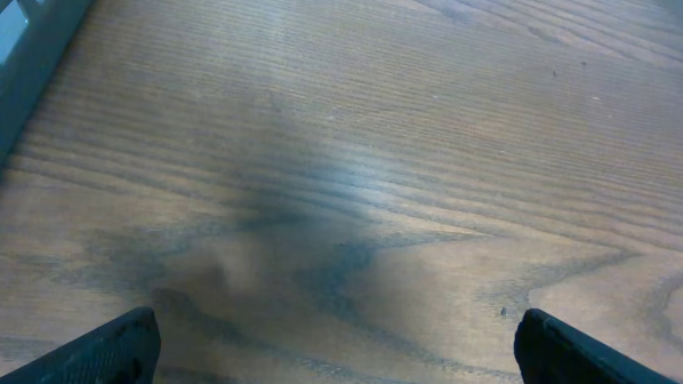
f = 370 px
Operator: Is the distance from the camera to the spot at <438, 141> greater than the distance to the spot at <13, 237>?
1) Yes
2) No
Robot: 1) Yes
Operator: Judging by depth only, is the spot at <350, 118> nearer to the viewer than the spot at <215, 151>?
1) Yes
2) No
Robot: 2) No
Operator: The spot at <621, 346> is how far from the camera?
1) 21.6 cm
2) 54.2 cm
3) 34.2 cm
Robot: 1) 21.6 cm
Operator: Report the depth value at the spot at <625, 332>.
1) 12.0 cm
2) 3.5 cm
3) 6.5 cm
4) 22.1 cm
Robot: 4) 22.1 cm
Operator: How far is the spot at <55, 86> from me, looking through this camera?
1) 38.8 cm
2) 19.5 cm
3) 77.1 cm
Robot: 2) 19.5 cm
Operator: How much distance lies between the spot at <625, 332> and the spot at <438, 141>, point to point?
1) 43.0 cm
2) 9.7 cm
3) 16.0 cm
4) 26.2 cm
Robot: 3) 16.0 cm
